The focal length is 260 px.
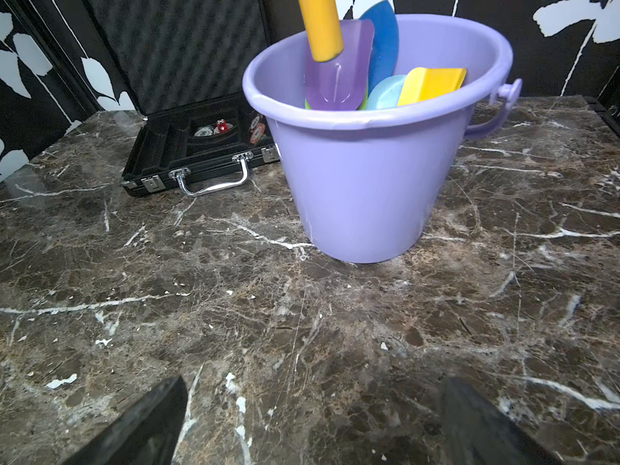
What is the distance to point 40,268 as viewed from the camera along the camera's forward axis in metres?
0.365

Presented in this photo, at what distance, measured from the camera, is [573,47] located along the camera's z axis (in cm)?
46.2

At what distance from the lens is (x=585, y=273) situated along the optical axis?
0.868 ft

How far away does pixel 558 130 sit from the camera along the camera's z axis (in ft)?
1.378

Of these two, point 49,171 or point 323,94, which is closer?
point 323,94

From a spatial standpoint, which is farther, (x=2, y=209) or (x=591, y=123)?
(x=2, y=209)

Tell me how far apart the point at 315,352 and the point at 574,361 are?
0.724 ft

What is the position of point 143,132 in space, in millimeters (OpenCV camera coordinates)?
(-336, -187, 529)

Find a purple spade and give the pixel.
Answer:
(336,81)

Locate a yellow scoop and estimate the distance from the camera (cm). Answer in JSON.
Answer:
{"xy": [432, 85], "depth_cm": 26.2}

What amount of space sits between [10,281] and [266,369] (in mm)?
395

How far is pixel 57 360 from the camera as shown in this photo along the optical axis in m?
0.275

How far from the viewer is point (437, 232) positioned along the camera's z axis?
0.321m

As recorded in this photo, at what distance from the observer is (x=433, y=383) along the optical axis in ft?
0.722

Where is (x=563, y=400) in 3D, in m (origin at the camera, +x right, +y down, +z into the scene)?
(0.200, 0.123, 0.202)

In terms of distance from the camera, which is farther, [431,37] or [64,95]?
[64,95]

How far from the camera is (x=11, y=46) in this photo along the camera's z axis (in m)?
0.588

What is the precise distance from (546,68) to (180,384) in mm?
707

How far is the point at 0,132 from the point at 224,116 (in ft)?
1.647
